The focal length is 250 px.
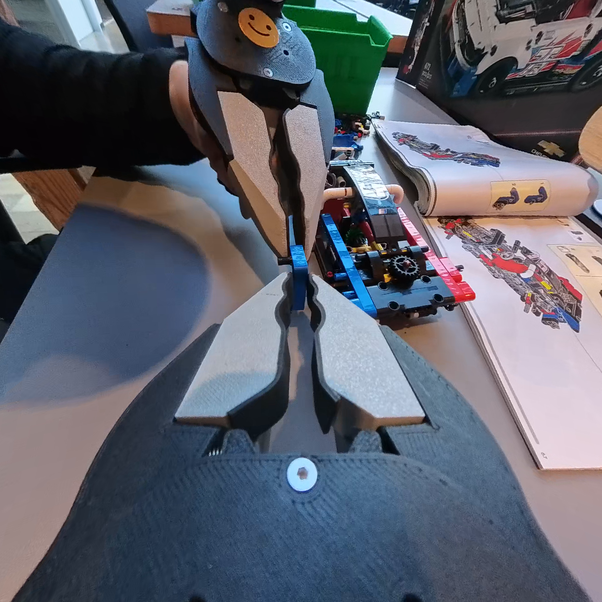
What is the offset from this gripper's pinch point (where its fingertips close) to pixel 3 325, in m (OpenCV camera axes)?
(-0.247, 0.035, 0.058)

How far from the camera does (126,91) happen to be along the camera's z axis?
226 mm

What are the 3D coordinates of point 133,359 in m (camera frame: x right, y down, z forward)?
(-0.116, 0.041, 0.176)

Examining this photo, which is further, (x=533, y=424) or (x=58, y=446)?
(x=533, y=424)

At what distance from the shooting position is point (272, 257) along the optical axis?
0.793ft

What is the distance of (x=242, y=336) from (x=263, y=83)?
160mm

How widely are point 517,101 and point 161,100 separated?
1.720ft

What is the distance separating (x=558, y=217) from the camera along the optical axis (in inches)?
12.04

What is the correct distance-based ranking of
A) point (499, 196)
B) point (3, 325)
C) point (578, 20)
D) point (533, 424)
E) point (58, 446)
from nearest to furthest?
point (58, 446)
point (533, 424)
point (3, 325)
point (499, 196)
point (578, 20)

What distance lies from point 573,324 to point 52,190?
4.182 feet

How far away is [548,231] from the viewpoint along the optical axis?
0.29m

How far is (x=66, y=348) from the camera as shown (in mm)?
177

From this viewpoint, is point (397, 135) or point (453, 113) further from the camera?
point (453, 113)

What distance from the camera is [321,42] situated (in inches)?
14.88

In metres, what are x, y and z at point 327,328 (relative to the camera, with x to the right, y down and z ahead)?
(0.010, 0.010, 0.094)

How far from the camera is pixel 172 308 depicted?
0.20m

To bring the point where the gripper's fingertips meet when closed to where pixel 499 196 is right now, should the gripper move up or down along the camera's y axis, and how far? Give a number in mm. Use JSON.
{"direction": "up", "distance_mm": 99}

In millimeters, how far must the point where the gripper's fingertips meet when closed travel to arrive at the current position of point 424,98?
626

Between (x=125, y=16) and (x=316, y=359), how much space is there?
1.21 metres

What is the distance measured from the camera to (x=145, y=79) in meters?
0.22

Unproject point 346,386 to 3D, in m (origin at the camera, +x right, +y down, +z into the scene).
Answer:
(0.013, 0.024, 0.072)

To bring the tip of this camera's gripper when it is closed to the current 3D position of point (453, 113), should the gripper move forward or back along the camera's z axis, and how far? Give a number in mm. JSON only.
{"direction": "forward", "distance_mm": 354}

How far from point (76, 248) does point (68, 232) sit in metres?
0.03

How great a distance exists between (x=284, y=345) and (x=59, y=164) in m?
0.39

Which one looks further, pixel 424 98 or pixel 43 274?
pixel 424 98

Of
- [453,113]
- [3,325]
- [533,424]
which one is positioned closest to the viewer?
[533,424]

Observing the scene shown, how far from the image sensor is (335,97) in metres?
0.44
